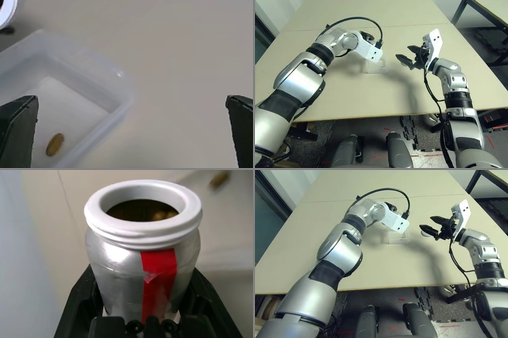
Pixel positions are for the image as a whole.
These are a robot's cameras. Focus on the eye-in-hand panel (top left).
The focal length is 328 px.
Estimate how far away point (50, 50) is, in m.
0.300
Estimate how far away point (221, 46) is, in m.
0.317
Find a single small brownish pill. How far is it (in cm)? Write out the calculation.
Location: (56, 142)
Edges: (49, 156), (60, 133)
Size in pixels = √((60 - 49)² + (156 - 133)²) = 25 px
Actual size ≈ 1.9 cm
Distance from the camera = focal length · actual size / size in pixels = 328 · 1.9 / 25 = 24.9 cm
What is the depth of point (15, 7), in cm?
18.3
